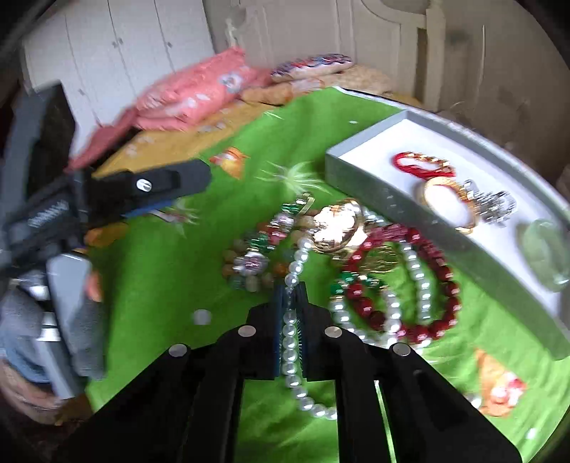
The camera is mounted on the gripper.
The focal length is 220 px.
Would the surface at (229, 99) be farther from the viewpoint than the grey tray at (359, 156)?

yes

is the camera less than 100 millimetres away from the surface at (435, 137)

no

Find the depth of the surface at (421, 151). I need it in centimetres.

The depth is 20.3 centimetres.

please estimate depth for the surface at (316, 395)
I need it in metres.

I'd estimate 0.091 metres.

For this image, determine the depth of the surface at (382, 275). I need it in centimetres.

Estimated at 12.7 centimetres.

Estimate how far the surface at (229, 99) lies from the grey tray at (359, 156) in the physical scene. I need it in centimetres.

That's roughly 96.3 centimetres.

